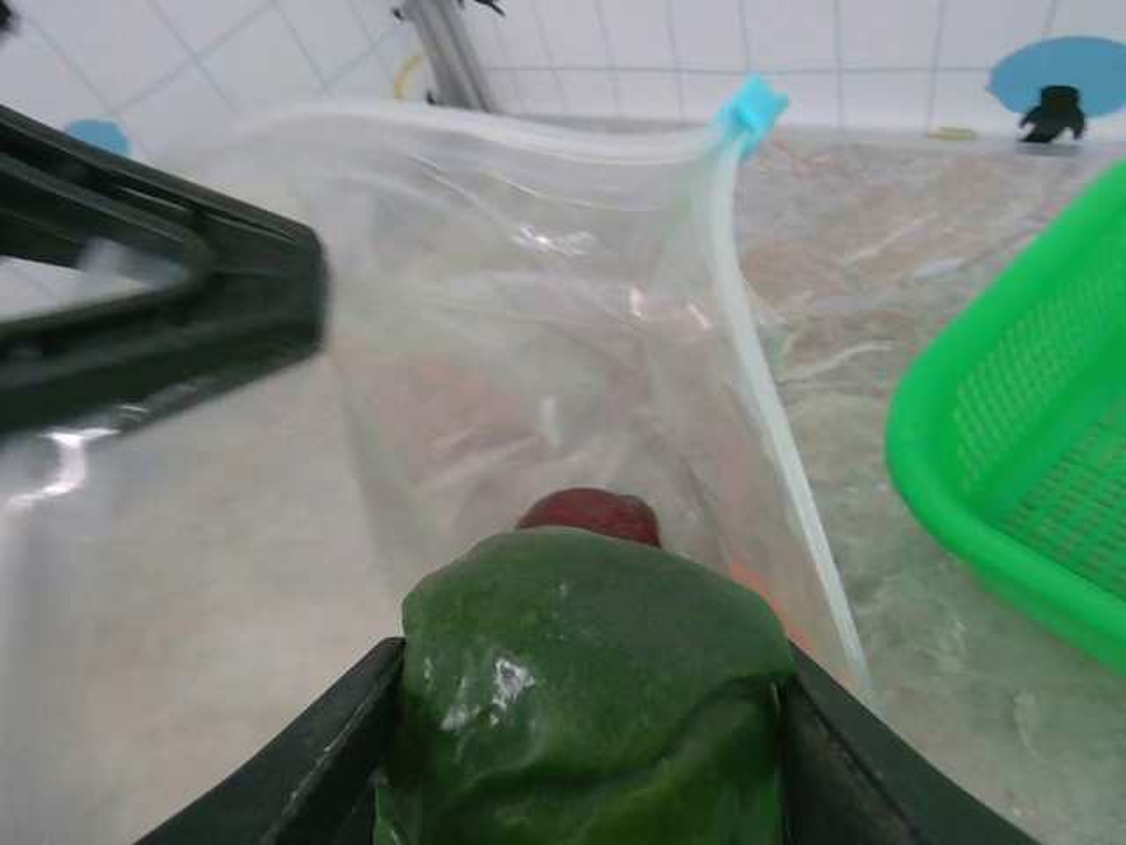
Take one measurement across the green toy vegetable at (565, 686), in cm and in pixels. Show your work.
Real size ≈ 4.4 cm
Endpoints: (402, 686), (775, 686)
Size in the image = 775 - 402 = 373 px
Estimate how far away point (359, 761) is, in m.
0.072
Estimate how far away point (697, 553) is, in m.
0.371
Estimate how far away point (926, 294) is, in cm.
43.4
